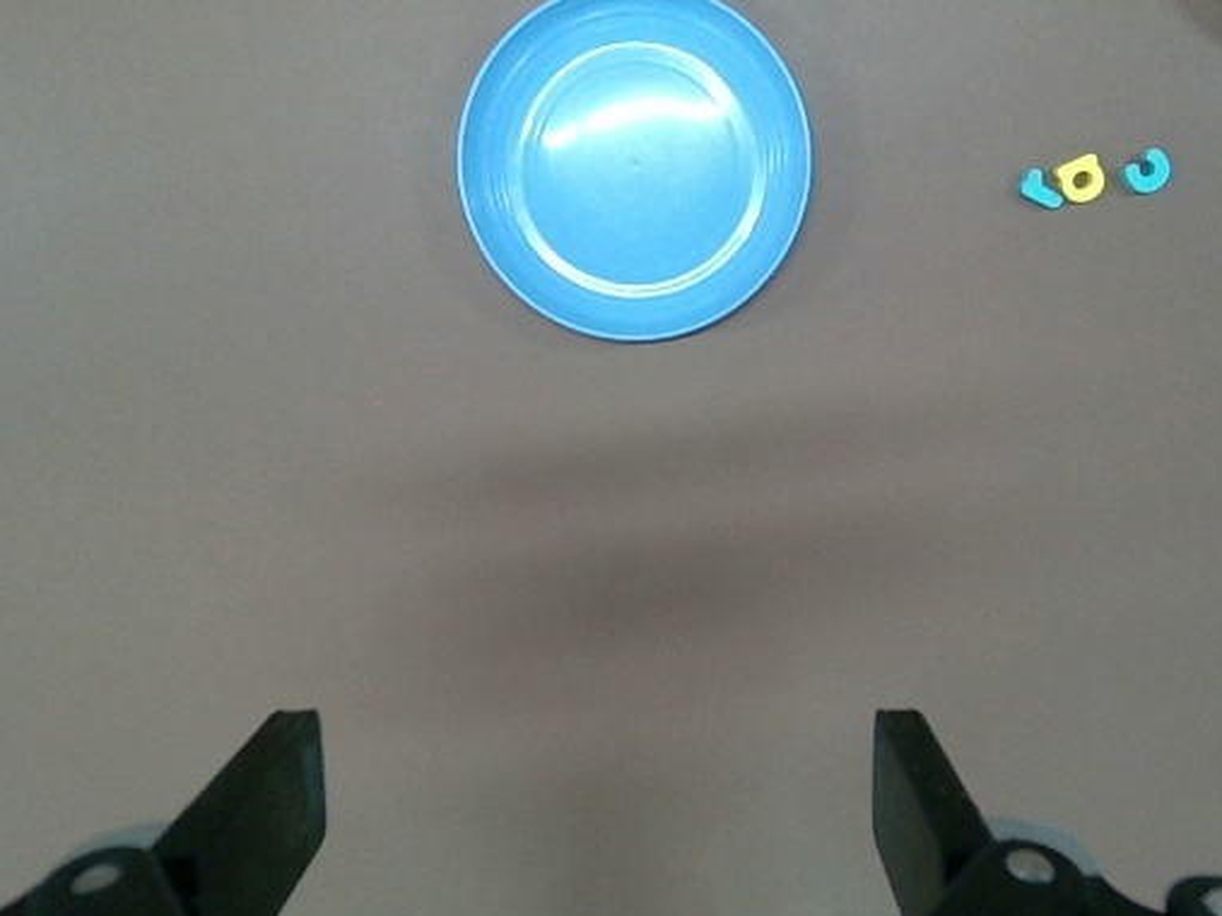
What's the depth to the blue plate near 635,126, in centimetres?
About 53.7 centimetres.
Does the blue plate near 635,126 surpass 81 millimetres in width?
Yes.
